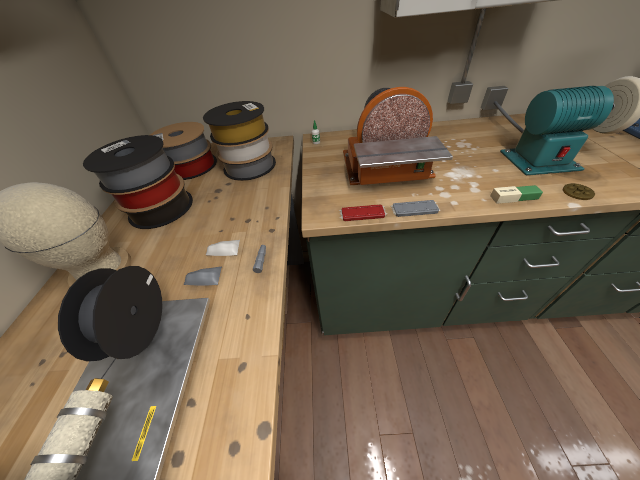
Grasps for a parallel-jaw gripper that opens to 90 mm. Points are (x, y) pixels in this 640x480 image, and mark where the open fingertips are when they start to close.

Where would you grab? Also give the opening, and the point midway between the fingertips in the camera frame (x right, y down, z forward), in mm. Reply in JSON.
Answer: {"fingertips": [[198, 291], [210, 265]], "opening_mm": 75, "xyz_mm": [-279, 92, 633]}

